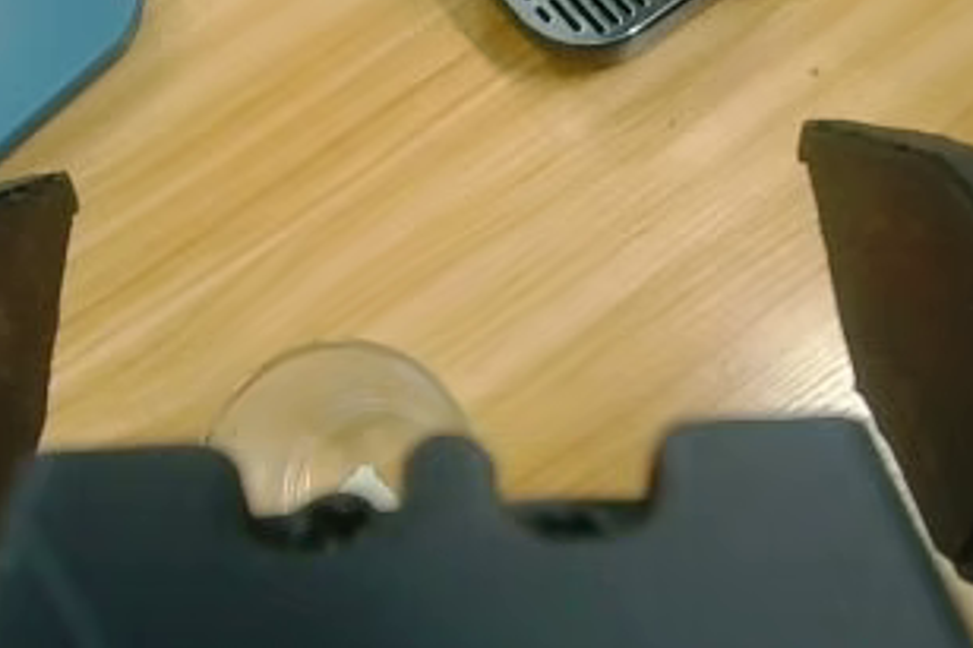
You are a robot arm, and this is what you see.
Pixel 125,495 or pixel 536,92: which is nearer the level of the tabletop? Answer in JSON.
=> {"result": "pixel 536,92"}
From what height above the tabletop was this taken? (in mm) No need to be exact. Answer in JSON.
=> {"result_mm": 320}
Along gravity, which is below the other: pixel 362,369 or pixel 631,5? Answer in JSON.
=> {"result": "pixel 631,5"}
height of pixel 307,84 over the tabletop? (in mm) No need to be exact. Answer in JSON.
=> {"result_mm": 0}
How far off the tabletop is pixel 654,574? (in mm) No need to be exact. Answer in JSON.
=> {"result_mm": 266}
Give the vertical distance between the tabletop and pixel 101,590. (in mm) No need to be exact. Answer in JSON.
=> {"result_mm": 267}
